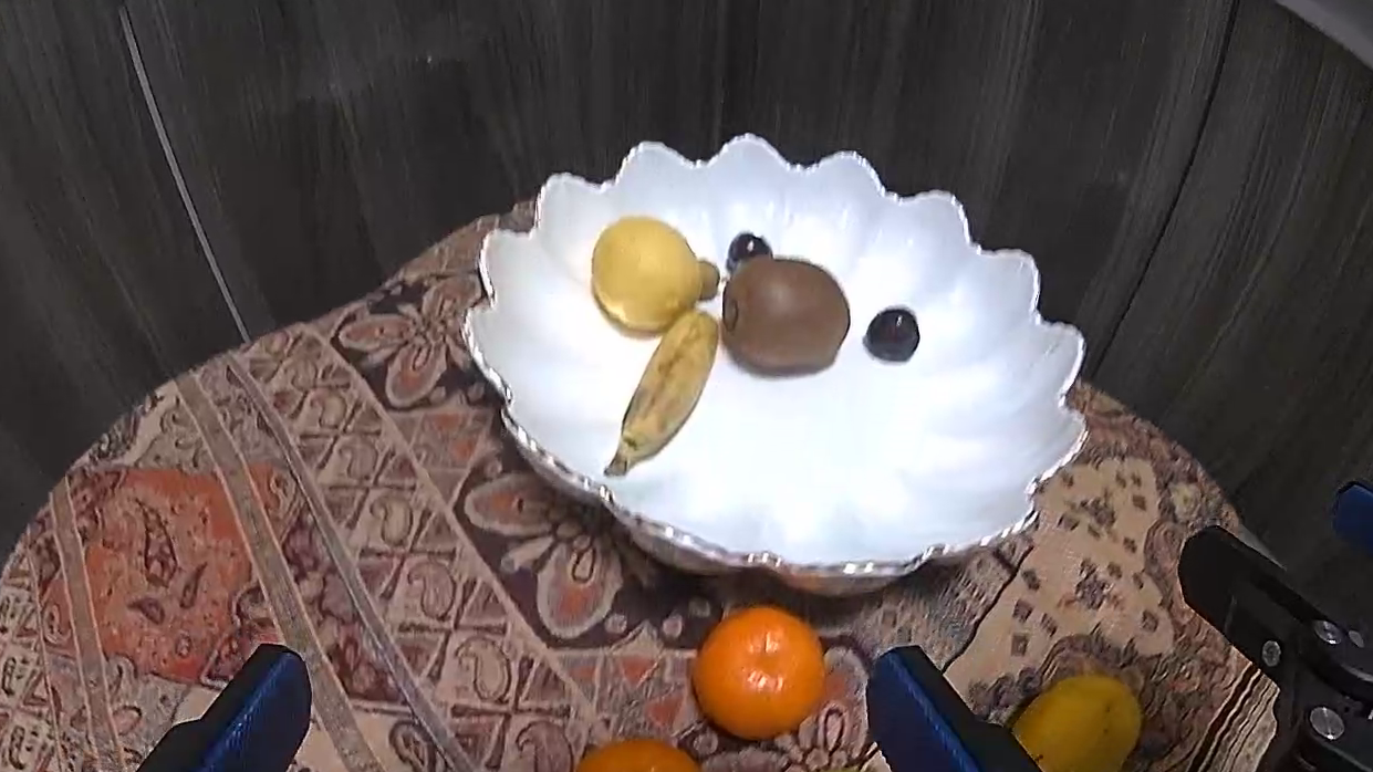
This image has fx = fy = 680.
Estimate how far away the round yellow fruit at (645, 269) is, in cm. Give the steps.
Physical span ≈ 5.4 cm
Endpoints: (601, 308), (682, 238)
Apparent span = √((682 − 601)² + (308 − 238)²) = 107 px
Distance from the camera = focal length × physical span ÷ apparent span = 680 × 5.4 ÷ 107 = 34.3 cm
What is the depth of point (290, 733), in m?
0.095
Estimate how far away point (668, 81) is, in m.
0.507
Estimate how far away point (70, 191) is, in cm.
28.6
